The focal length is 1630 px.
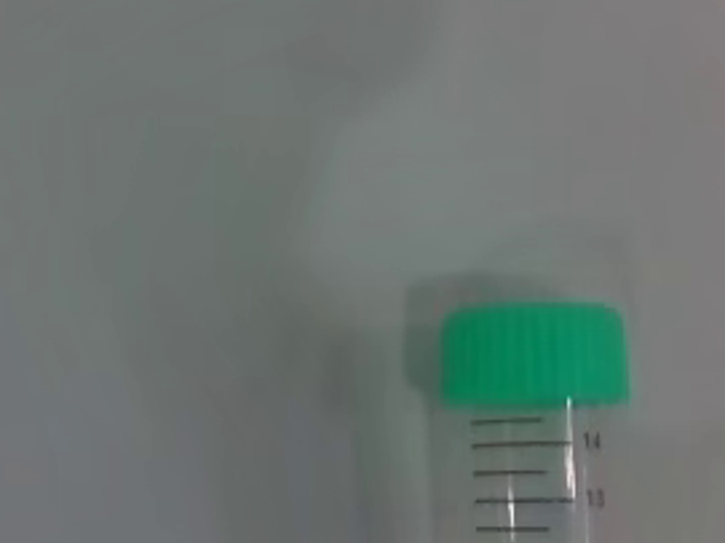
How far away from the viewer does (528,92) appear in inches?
8.41

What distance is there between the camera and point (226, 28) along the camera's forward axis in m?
0.21

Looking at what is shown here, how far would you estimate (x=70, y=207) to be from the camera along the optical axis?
7.77 inches

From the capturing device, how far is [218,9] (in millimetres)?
206

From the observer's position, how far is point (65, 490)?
0.628ft
